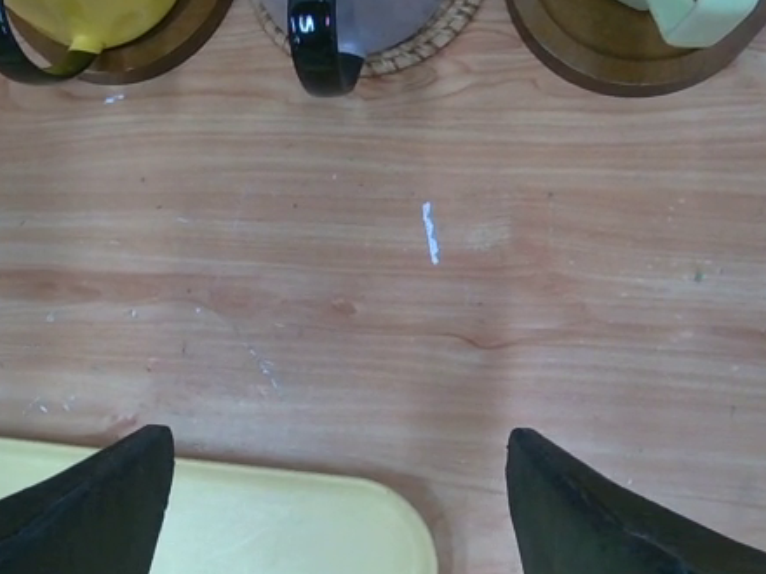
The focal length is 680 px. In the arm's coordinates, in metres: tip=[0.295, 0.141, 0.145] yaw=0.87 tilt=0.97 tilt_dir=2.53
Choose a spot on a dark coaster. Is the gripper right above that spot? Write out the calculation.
Dark coaster: pixel (601, 44)
Spot straight below the gripper: (389, 437)
Gap right in the picture ~ 0.086 m
Gap up in the picture ~ 0.157 m
Picture right, in the arm's axes = (cos(yaw), sin(yaw)) = (cos(0.87), sin(0.87)) = (0.645, 0.764)
Picture up, in the arm's axes = (-sin(yaw), cos(yaw)) = (-0.764, 0.645)
Move = gap right * picture right + gap up * picture up = 0.086 * (0.645, 0.764) + 0.157 * (-0.764, 0.645) = (-0.064, 0.167) m
New position = tip + move = (0.295, 0.141) + (-0.064, 0.167) = (0.231, 0.308) m
Distance to move = sqrt((-0.064)**2 + 0.167**2) = 0.179 m
Lined up (within 0.02 m)? 0.179 >= 0.02, so no
